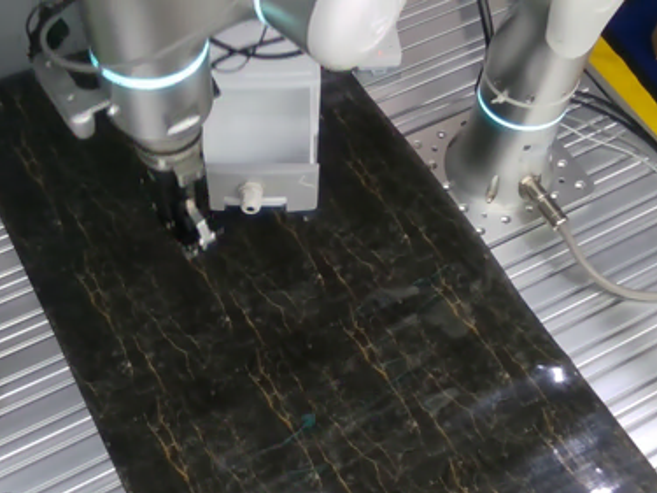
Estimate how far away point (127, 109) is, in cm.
69.5
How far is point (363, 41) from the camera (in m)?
0.630
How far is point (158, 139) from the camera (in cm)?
72.4
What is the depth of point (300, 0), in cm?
60.6
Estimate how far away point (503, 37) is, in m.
1.004
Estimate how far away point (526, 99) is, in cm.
103.3
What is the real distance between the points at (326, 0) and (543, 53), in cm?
46.3
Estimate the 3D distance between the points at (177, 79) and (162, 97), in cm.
2.0
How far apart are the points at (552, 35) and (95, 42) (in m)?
0.549
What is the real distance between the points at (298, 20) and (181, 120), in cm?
15.3
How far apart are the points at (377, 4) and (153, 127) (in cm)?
22.5
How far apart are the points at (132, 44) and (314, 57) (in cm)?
14.2
